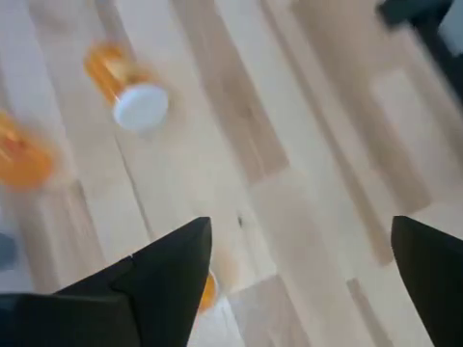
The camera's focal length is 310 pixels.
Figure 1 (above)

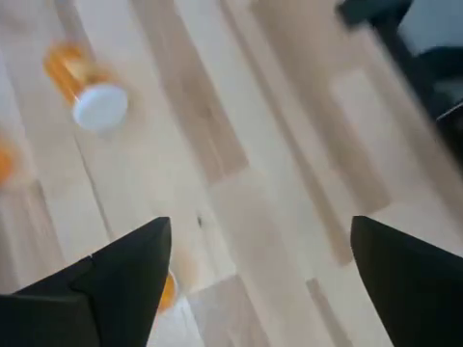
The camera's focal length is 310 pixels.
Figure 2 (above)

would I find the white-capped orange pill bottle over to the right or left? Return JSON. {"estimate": "left"}
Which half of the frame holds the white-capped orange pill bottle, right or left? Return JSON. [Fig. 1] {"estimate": "left"}
